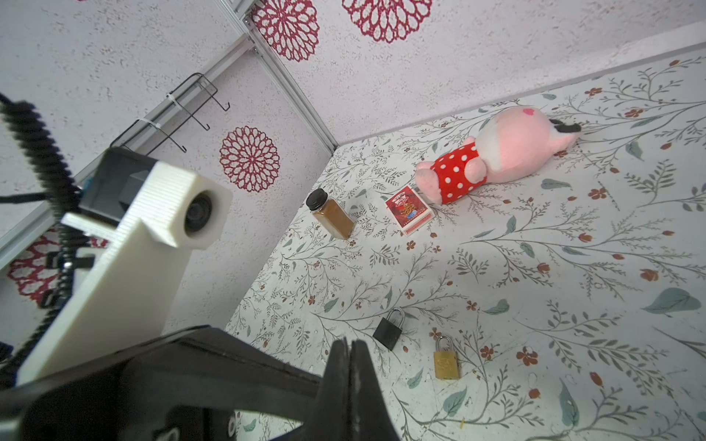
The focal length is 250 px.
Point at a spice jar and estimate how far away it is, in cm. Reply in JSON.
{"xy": [330, 218], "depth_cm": 47.3}
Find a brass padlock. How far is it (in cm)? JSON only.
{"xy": [446, 361], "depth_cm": 27.1}
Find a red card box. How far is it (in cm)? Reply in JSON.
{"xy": [409, 210], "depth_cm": 42.7}
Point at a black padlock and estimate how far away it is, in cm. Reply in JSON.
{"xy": [390, 330], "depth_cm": 32.9}
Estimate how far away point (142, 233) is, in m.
0.099
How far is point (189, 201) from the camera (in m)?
0.111
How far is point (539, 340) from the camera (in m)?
0.245
